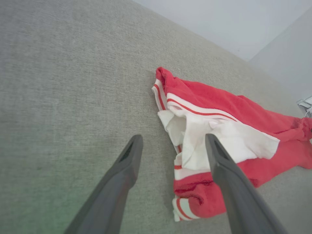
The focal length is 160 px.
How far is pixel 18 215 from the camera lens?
100 mm

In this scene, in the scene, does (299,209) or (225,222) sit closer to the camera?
(225,222)

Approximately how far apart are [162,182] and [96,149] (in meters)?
0.066

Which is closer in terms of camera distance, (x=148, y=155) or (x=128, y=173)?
(x=128, y=173)

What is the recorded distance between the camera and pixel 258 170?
18.7 centimetres

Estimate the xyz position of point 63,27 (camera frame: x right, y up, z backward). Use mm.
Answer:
(-99, 95, -181)

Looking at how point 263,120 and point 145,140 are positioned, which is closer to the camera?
point 145,140

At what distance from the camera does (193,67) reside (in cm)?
26.1

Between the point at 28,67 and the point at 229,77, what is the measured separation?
1.003ft

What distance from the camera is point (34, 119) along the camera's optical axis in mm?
128

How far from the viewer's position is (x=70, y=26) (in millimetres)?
188

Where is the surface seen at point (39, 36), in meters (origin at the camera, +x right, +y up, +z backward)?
(-0.111, 0.077, -0.164)

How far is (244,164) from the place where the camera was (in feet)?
0.590

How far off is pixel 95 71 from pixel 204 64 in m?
0.196

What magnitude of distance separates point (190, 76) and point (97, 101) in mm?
147

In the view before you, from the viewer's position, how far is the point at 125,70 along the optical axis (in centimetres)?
19.0

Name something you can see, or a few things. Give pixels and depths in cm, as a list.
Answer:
- white panel [238,140]: 16.5 cm

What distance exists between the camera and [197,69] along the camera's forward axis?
0.868 ft
